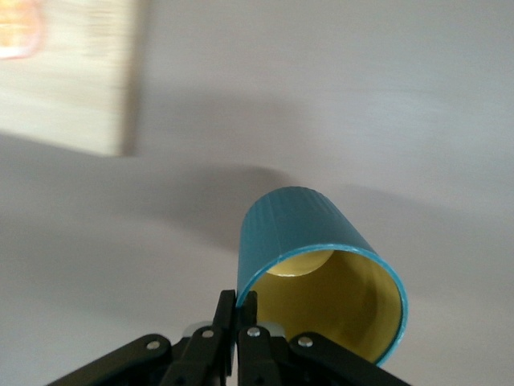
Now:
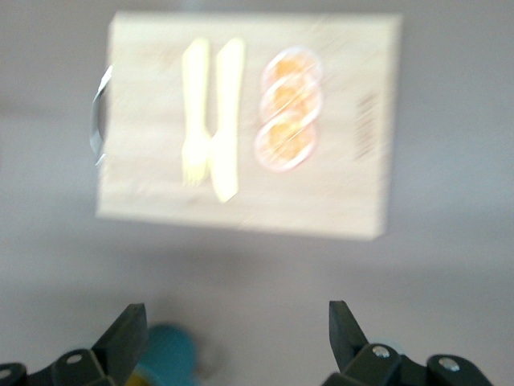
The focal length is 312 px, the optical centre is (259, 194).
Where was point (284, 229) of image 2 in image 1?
[19, 131]
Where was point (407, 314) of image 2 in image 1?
[151, 237]
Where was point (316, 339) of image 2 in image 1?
[66, 248]
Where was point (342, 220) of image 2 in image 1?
[75, 129]
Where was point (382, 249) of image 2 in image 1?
[128, 167]
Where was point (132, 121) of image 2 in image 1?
out of view
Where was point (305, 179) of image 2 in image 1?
[34, 75]
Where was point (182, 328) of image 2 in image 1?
out of view
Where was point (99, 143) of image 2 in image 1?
out of view
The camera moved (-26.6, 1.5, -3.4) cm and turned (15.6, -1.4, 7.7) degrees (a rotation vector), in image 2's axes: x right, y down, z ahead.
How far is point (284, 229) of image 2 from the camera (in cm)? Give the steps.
In image 1: (19, 131)
Lens distortion: small
Corrected for the turn = (19, 131) rotated by (-15.6, 1.4, -7.7) degrees = (31, 248)
Shift in x = 31 − 284 = -253 px
Pixels from centre = 31 − 259 = -228 px
Depth = (focal length × move right − pixels from centre × move ahead) ÷ shift = (312 × (-26.6) − (-228) × (-3.4)) ÷ (-253) = (-8299.2 − 775.2) ÷ (-253) = -9074.4 ÷ (-253) = 35.9 cm
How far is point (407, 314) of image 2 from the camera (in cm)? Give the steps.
In image 1: (151, 237)
Lens distortion: small
Corrected for the turn = (151, 237) rotated by (-15.6, 1.4, -7.7) degrees = (164, 344)
Shift in x = 164 − 407 = -243 px
Pixels from centre = 164 − 259 = -95 px
Depth = (focal length × move right − pixels from centre × move ahead) ÷ shift = (312 × (-26.6) − (-95) × (-3.4)) ÷ (-243) = (-8299.2 − 323) ÷ (-243) = -8622.2 ÷ (-243) = 35.5 cm
